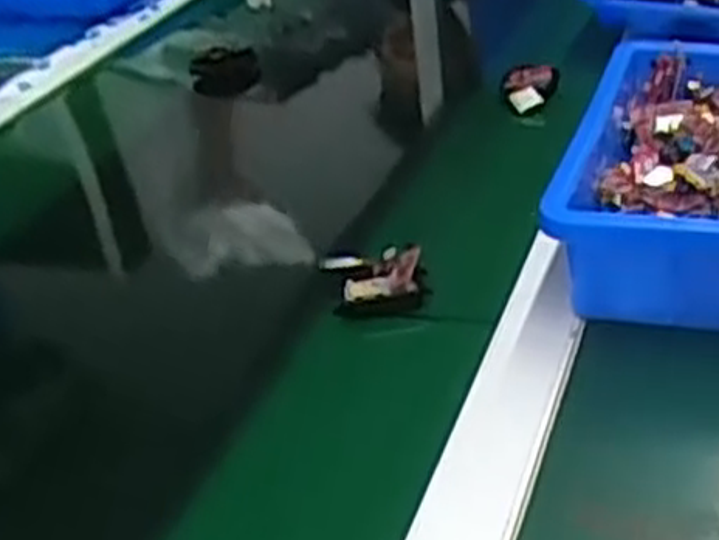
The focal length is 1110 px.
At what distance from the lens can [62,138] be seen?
2.258 meters

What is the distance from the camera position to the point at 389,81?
175.5 cm

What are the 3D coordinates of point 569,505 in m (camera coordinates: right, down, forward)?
(0.083, 0.093, 0.430)

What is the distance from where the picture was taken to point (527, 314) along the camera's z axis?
1.767ft

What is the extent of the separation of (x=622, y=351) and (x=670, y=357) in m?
0.024

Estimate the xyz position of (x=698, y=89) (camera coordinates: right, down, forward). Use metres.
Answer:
(0.205, -0.111, 0.660)

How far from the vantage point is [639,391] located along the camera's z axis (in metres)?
0.498

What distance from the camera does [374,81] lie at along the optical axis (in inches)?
64.41

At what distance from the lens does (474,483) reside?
463 mm

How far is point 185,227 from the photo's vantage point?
1.716m

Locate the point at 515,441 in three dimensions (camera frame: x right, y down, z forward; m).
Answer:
(0.067, 0.074, 0.473)

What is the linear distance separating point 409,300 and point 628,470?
0.164m

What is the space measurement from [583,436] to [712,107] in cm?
26.8

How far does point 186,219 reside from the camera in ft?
5.578

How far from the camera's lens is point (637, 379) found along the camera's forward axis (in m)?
0.505
